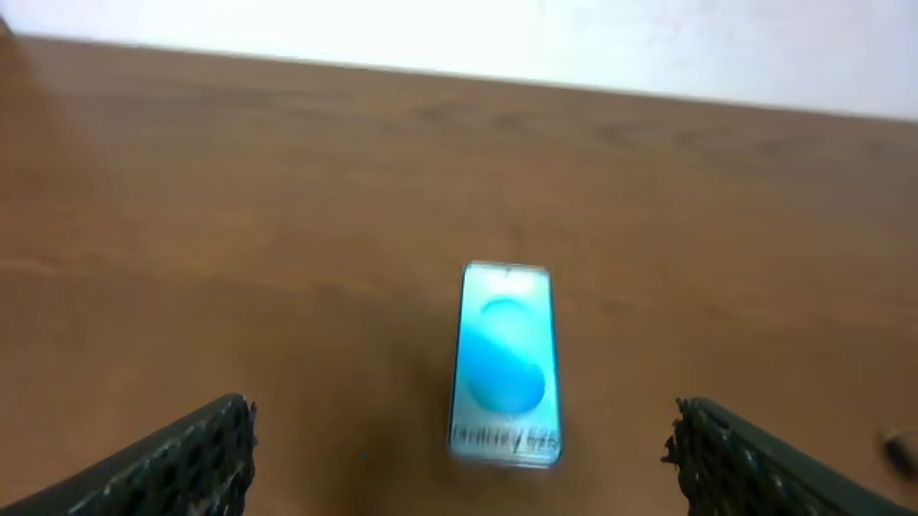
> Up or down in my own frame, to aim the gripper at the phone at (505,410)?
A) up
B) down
B
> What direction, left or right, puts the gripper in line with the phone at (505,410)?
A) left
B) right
B
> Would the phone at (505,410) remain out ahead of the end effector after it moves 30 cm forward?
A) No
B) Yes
A
